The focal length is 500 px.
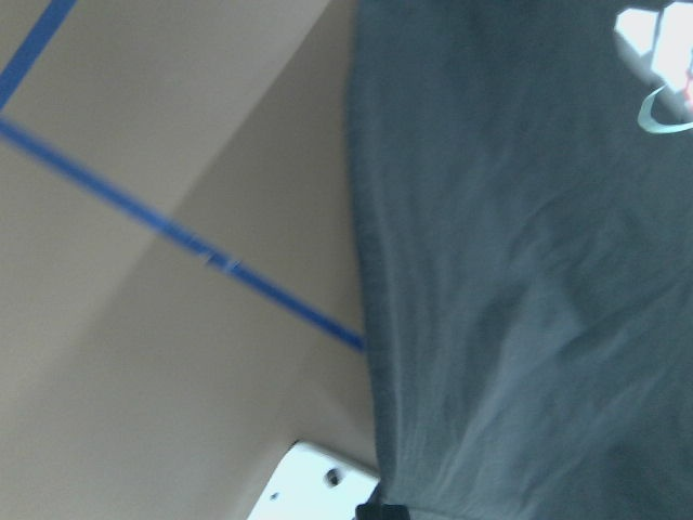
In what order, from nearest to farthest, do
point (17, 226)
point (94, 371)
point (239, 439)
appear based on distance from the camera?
point (17, 226) → point (94, 371) → point (239, 439)

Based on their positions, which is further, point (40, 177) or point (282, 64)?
point (282, 64)

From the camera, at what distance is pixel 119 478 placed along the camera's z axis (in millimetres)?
321

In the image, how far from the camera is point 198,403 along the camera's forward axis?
33.0cm

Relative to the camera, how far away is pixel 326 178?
13.05 inches

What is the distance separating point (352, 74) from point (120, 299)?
20.3 centimetres

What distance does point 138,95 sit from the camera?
30.0 centimetres

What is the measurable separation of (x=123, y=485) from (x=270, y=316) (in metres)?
0.142

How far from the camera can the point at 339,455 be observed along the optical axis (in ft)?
1.186

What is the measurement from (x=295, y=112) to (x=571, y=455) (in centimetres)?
32.1

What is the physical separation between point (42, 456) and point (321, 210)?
0.230 meters

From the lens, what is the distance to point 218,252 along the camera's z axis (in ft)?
1.056

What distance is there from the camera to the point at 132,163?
0.304 meters

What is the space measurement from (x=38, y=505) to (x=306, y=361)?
0.611 feet

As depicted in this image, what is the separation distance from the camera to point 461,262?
0.334 m

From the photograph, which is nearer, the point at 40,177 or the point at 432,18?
the point at 40,177

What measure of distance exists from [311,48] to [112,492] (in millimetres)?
311

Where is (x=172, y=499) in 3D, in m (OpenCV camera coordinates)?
(-0.115, 0.156, 0.331)

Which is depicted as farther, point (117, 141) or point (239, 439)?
point (239, 439)

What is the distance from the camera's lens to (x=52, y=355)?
0.301 m

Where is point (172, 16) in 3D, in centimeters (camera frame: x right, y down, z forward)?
(-10.4, -14.6, 29.9)

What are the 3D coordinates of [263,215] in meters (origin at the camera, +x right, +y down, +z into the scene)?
(-0.054, -0.031, 0.326)

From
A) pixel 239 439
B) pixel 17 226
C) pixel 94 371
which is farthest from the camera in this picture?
pixel 239 439
